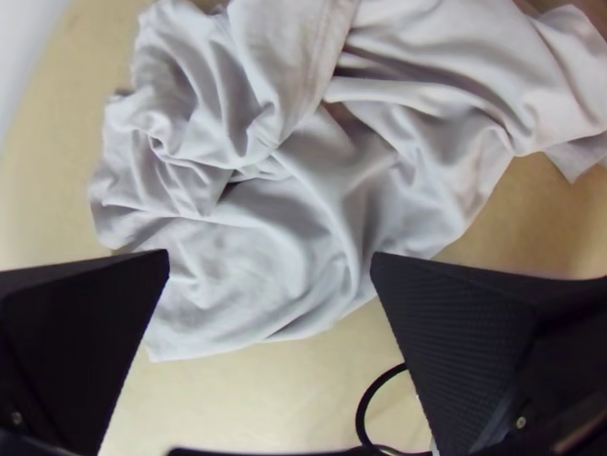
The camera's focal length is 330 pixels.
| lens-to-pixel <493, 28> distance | 7 inches |
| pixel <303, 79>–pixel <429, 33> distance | 4 inches |
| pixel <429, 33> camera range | 8 inches |
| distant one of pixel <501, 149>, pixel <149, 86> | pixel <149, 86> |
